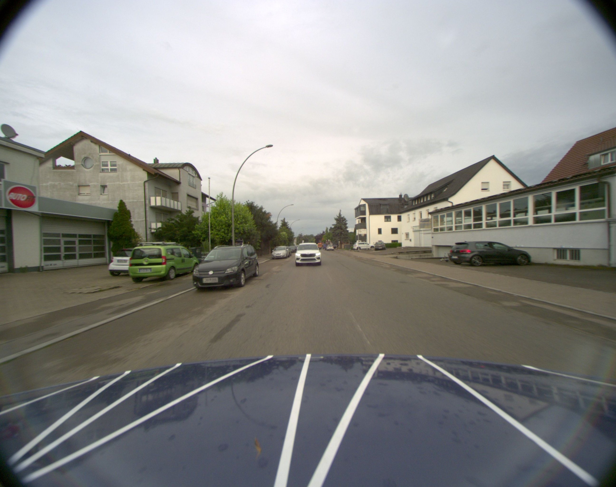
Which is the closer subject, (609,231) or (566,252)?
(609,231)

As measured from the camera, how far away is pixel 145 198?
73.8ft

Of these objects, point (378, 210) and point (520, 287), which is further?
point (378, 210)

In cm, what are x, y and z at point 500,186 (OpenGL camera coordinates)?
(2511, 783, -2844)

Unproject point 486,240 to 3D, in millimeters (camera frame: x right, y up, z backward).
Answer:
(13487, 417, -16421)

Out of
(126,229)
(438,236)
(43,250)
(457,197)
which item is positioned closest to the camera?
(43,250)

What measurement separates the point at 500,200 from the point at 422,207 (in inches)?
820

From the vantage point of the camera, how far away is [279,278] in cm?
1100

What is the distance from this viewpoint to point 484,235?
54.7 feet

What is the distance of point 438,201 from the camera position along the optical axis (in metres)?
30.3

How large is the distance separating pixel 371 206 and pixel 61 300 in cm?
4880

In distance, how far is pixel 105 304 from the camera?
6728 millimetres

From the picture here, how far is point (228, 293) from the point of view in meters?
7.79

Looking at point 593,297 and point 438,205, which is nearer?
point 593,297

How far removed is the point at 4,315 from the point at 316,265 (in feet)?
46.9

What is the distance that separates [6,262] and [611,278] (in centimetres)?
2859

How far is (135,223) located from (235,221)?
34.5ft

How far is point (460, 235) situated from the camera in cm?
1922

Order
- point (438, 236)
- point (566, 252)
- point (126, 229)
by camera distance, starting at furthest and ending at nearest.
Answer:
point (438, 236) → point (126, 229) → point (566, 252)

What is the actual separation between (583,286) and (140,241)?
26022mm

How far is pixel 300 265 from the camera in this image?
16.6 m

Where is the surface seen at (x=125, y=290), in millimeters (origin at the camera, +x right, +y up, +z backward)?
(-7706, -1851, -9074)

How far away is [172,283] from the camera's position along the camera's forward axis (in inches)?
396
